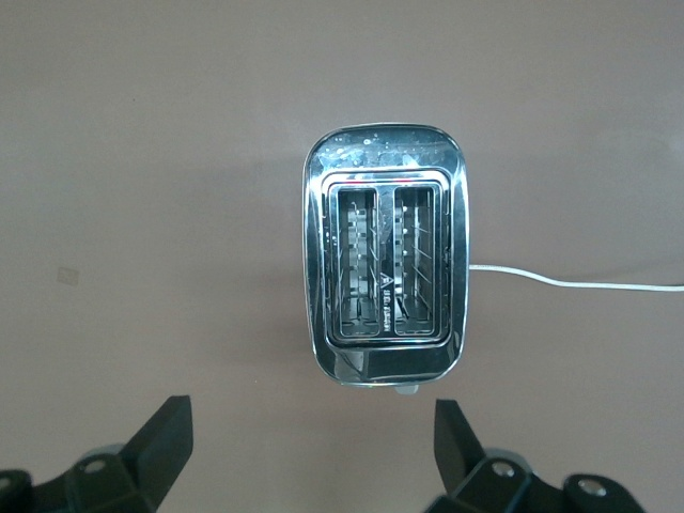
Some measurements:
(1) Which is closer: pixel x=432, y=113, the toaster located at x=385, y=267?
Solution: the toaster located at x=385, y=267
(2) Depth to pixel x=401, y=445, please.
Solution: 608 mm
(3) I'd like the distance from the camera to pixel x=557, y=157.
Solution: 550 mm
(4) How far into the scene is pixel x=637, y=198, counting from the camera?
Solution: 556 mm
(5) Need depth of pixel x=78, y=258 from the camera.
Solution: 574 mm
